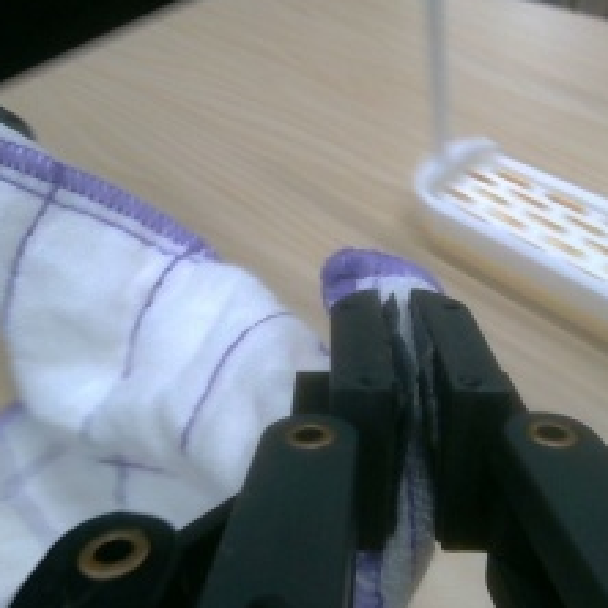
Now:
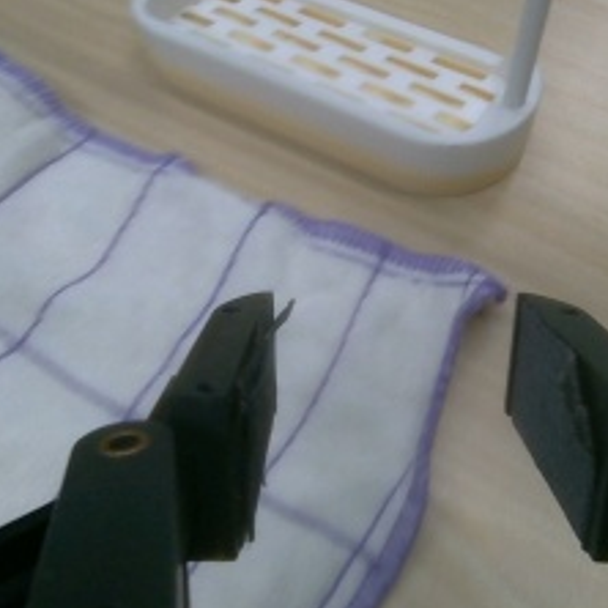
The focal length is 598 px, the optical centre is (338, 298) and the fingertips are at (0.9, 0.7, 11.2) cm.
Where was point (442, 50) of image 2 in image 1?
out of view
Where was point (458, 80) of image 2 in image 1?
out of view
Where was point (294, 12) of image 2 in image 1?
[541, 197]
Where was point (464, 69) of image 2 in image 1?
out of view
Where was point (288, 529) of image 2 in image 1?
out of view
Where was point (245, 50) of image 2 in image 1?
[503, 227]
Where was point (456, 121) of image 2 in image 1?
out of view
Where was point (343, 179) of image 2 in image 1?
[584, 344]
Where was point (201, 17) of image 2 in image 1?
[464, 195]
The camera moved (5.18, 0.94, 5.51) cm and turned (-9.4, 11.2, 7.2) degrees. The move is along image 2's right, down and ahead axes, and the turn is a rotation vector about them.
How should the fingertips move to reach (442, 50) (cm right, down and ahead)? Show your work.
Match in image 1: out of view, so can't triangulate
Depth by eye ≈ 22.8 cm
Right of the camera = (x - centre x) × depth / focal length = (442 - 338) × 22.8 / 598 = 4.0 cm
Down from the camera = (y - centre y) × depth / focal length = (50 - 298) × 22.8 / 598 = -9.5 cm
Offset = (right, down, depth) - fingertips = (4.0, -9.5, 22.8) - (0.9, 0.7, 11.2) = (3.1, -10.2, 11.6) cm
Is that point where the fingertips would close? no
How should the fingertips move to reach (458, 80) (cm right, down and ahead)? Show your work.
Match in image 1: out of view, so can't triangulate
Depth by eye ≈ 22.0 cm
Right of the camera = (x - centre x) × depth / focal length = (458 - 338) × 22.0 / 598 = 4.4 cm
Down from the camera = (y - centre y) × depth / focal length = (80 - 298) × 22.0 / 598 = -8.0 cm
Offset = (right, down, depth) - fingertips = (4.4, -8.0, 22.0) - (0.9, 0.7, 11.2) = (3.5, -8.7, 10.8) cm
Is that point where the fingertips would close? no
